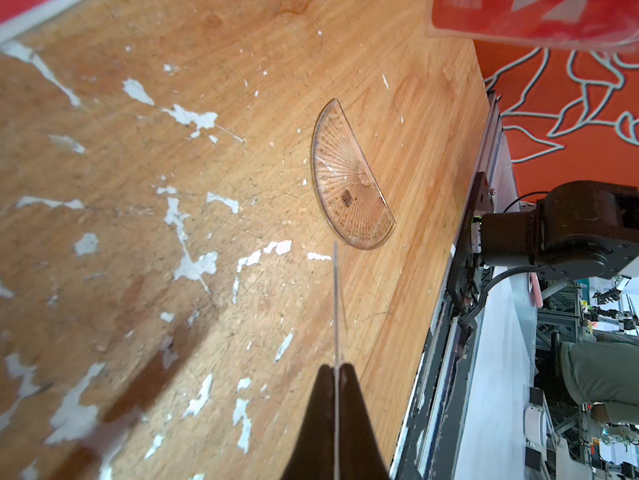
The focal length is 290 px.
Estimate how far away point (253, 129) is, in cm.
13.6
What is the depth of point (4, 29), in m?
0.076
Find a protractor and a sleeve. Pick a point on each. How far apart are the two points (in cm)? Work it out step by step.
Protractor: at (349, 195), depth ≈ 18.6 cm
Sleeve: at (624, 413), depth ≈ 155.2 cm
Gap in the image plane ≈ 186.1 cm
Depth gap = 155.2 - 18.6 = 136.6 cm
Total distance = √(gap in the image plane² + depth gap²) = √(186.1² + 136.6²) = 230.9 cm
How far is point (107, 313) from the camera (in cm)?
9.0
